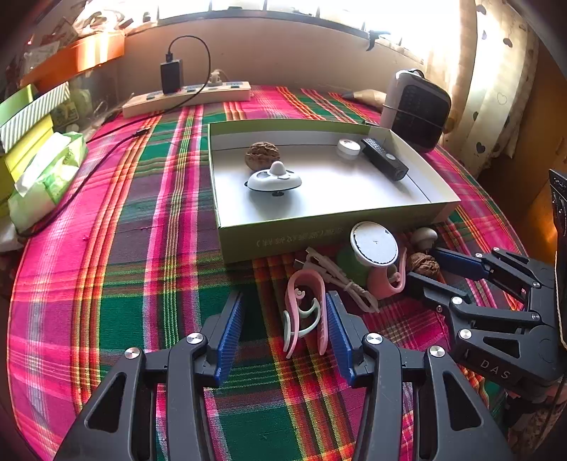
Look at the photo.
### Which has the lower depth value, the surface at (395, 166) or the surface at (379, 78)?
The surface at (395, 166)

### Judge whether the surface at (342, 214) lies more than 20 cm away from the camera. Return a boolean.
False

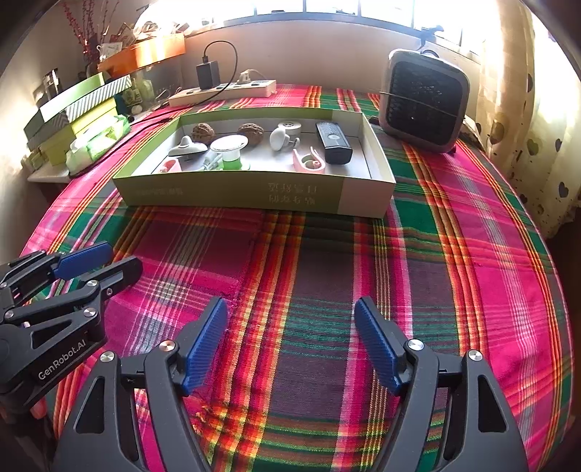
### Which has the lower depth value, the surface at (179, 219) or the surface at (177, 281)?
The surface at (177, 281)

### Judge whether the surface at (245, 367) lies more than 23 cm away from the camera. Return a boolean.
False

